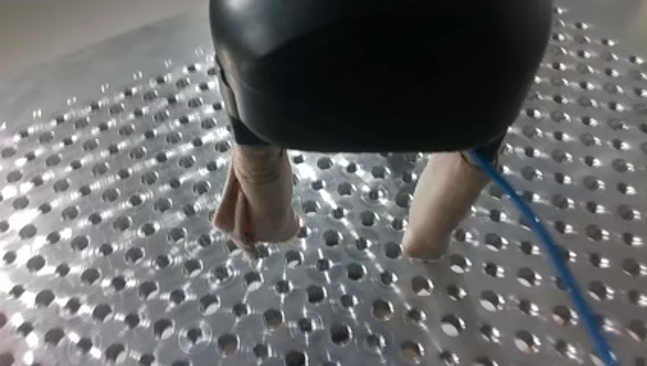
Order pixel (x=147, y=51) and pixel (x=408, y=337) by distance to the camera: which is closest?
pixel (x=408, y=337)
Which would the camera see as farther away: pixel (x=171, y=122) or pixel (x=553, y=194)?
pixel (x=171, y=122)
Find the depth of pixel (x=5, y=327). (in mm) Digits only.
194
What distance is there between pixel (x=171, y=122) and pixel (x=408, y=337), in mm? Digits only.
171
